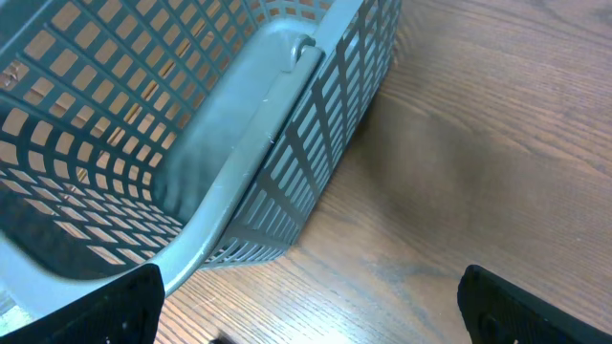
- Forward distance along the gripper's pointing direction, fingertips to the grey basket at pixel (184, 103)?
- 36.9 cm.
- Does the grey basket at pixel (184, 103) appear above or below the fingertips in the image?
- The grey basket at pixel (184, 103) appears above the fingertips in the image.
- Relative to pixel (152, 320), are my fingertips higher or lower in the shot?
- The fingertips are higher in the shot.
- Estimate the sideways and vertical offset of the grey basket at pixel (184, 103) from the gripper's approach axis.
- It's 17.8 cm left and 3.4 cm down.
